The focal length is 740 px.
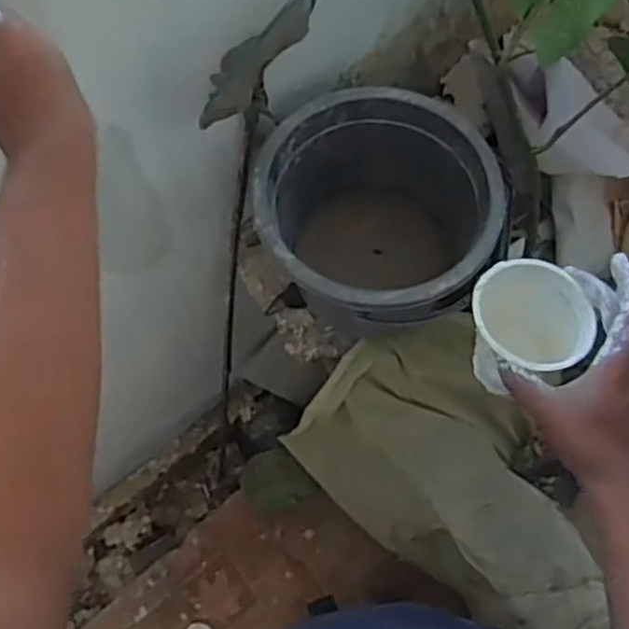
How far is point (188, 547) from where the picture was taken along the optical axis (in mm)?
1542

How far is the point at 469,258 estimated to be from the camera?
846mm

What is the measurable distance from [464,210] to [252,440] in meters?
0.855

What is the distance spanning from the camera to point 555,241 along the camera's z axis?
3.456ft

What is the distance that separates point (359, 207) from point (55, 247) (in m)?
0.698

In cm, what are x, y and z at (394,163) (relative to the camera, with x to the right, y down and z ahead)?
(11.7, -22.2, 104.4)

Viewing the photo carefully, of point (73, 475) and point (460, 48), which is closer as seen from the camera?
point (73, 475)

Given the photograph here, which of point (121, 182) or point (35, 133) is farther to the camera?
point (121, 182)

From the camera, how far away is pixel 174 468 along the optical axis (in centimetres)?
168.5

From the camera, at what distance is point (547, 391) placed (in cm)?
51.8

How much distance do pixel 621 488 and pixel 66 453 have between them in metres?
0.342

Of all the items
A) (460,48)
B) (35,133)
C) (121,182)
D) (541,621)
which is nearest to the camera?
(35,133)

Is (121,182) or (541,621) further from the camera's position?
(541,621)

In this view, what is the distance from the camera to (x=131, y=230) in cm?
97.6

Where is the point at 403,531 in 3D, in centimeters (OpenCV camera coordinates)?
(14.0, 31.6, 116.7)

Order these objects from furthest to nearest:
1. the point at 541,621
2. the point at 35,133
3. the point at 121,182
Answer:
the point at 541,621 → the point at 121,182 → the point at 35,133

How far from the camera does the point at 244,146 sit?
957mm

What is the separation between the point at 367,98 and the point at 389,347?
0.358m

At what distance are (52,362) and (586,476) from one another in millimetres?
346

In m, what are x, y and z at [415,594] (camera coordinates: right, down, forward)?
(0.192, 0.493, 1.422)

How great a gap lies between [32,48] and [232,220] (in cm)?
68.8

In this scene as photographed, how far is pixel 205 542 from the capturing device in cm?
153.8

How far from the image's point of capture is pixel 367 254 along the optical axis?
1083 mm
